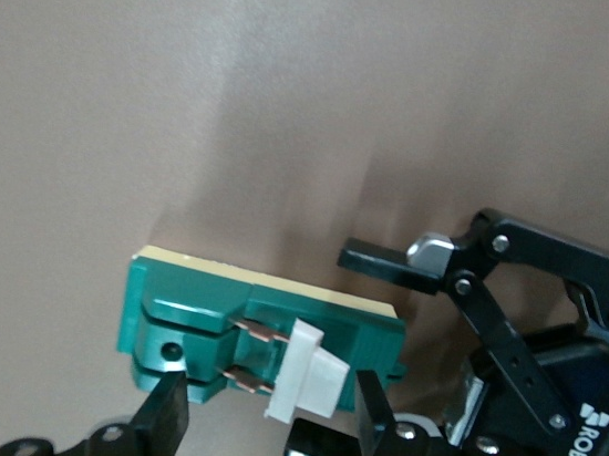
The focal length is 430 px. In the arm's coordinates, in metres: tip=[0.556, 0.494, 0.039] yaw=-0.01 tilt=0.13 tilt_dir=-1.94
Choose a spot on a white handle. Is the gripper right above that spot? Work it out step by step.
White handle: pixel (309, 383)
Where the gripper would land: (268, 394)
Offset right in the image ~ 0.016 m
Offset up in the image ~ 0.006 m
Image right, in the arm's axes = (cos(yaw), sin(yaw)) = (cos(-0.01), sin(-0.01)) = (1.000, -0.010)
Image up, in the arm's axes = (-sin(yaw), cos(yaw)) = (0.010, 1.000)
Move = offset right * image right + offset up * image up = 0.016 * (1.000, -0.010) + 0.006 * (0.010, 1.000) = (0.016, 0.006) m
Target = tip + move = (0.556, 0.494) + (0.016, 0.006) = (0.572, 0.500) m
Distance to move = sqrt(0.016**2 + 0.006**2) = 0.017 m
Lined up (within 0.02 m)? 0.017 < 0.02, so yes
